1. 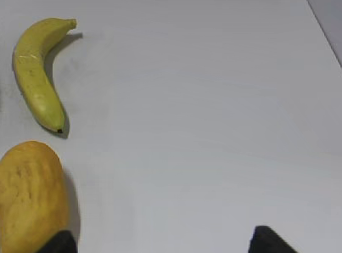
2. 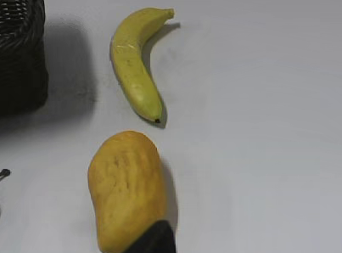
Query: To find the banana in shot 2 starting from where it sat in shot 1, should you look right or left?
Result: right
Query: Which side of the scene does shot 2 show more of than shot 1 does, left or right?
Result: left
